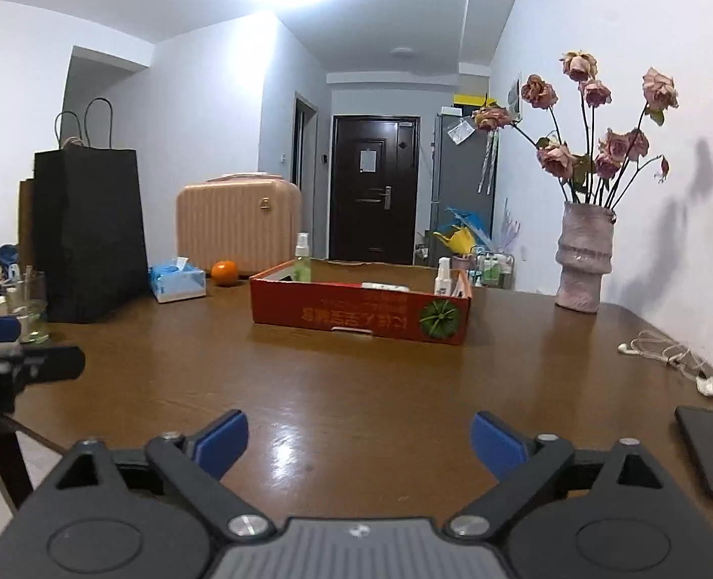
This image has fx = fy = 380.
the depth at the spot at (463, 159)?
Approximately 309.4 cm.
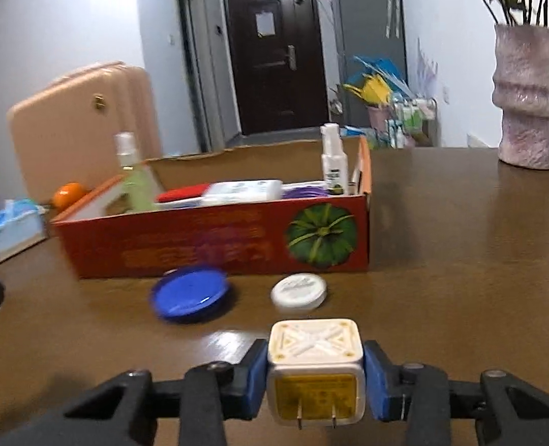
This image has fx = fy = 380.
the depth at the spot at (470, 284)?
Approximately 27.3 cm.
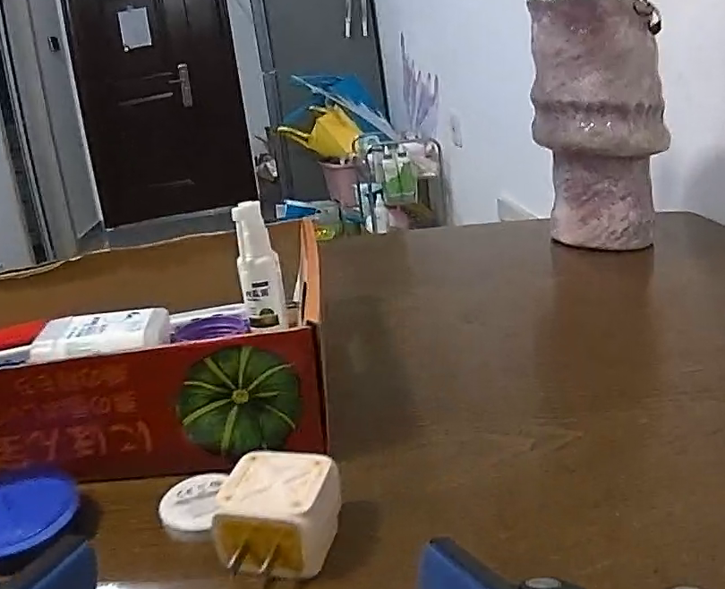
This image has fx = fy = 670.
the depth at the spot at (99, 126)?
Approximately 452.9 cm.
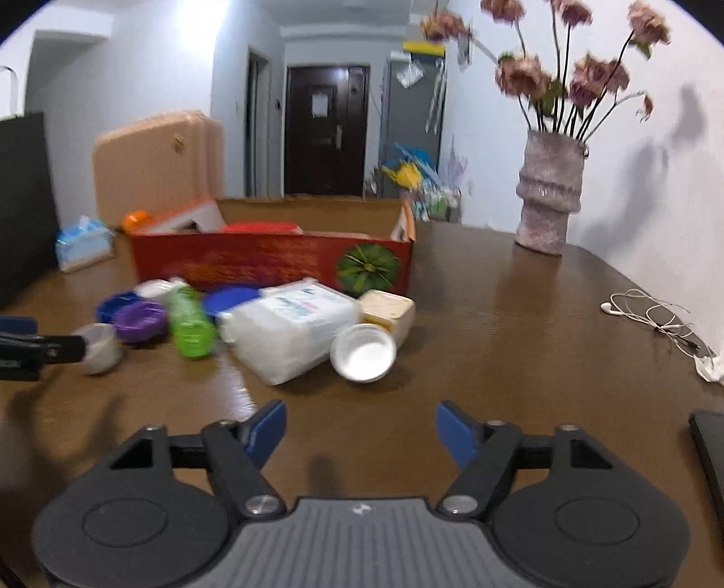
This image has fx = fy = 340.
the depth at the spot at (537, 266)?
Approximately 49.8 cm.
